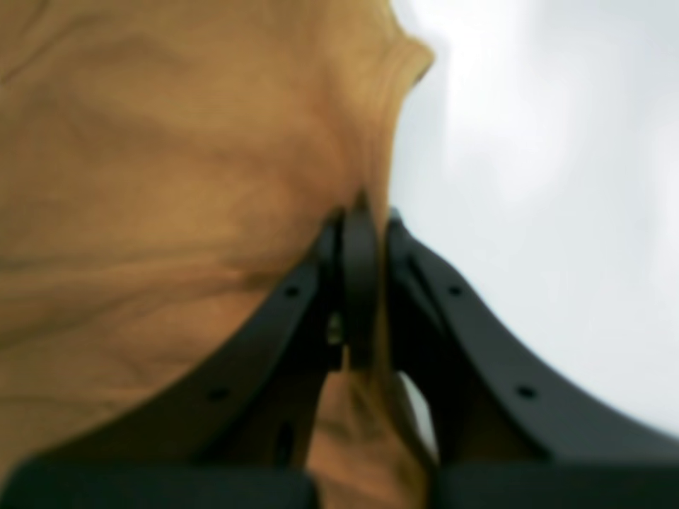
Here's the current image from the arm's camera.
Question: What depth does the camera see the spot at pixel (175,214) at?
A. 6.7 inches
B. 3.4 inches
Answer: A

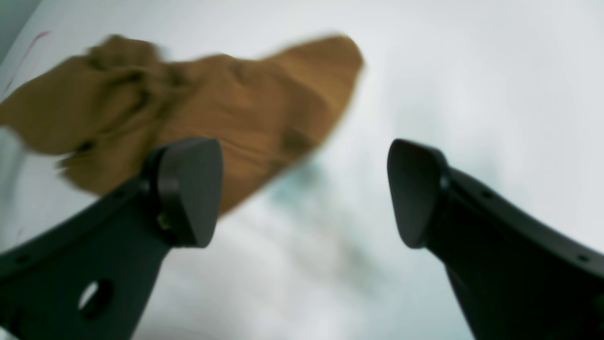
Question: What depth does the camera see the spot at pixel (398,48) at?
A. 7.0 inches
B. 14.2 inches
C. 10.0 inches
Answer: C

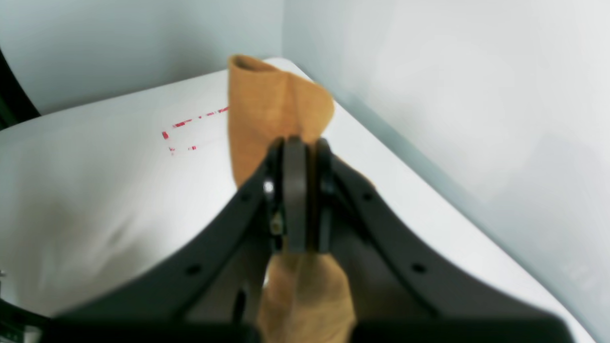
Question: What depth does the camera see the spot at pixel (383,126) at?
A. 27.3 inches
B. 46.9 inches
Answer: A

